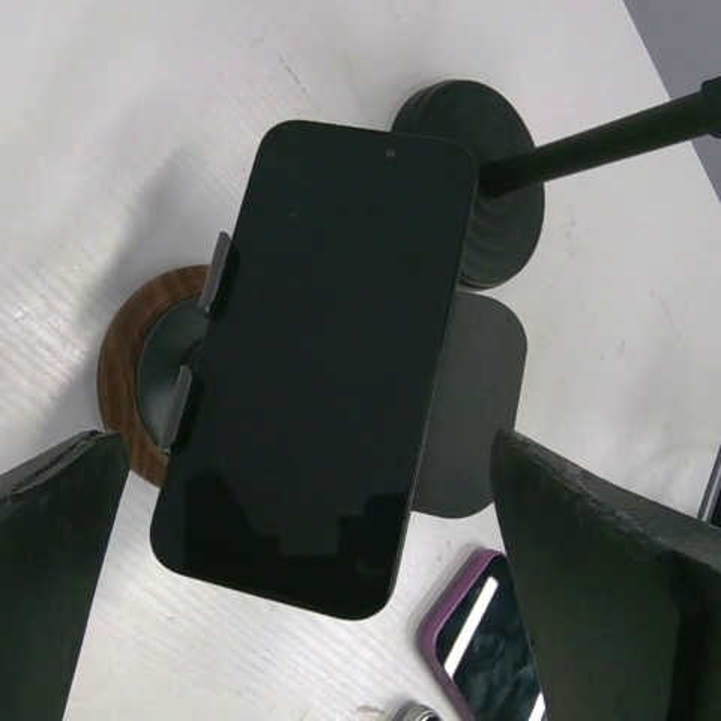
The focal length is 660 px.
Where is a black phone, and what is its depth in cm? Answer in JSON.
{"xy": [284, 496], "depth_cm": 18.7}
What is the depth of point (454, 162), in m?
0.204
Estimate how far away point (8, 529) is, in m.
0.096
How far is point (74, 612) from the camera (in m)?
0.122
